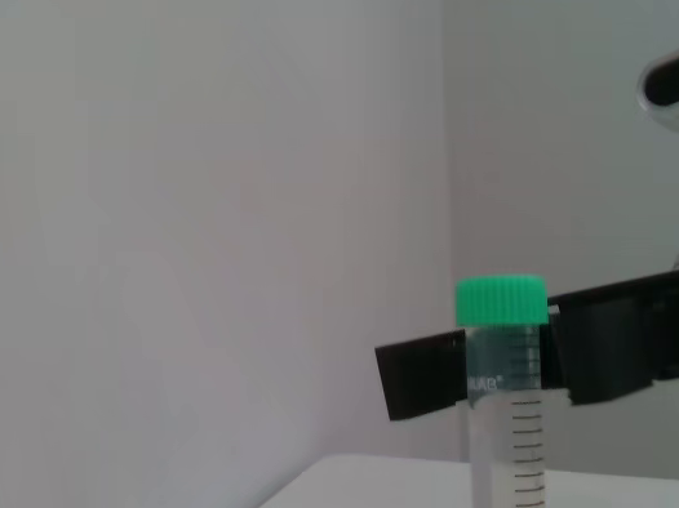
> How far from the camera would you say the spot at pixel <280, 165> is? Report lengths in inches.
roughly 26.3 inches
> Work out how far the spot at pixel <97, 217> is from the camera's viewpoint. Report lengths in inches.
roughly 18.8 inches
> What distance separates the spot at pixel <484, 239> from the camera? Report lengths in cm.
roughly 100.9 centimeters
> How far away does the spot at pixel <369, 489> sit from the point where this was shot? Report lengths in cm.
roughly 65.5 centimeters
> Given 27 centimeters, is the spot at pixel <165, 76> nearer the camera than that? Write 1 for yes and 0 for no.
0
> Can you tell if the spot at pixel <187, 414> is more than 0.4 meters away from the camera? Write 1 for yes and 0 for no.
1
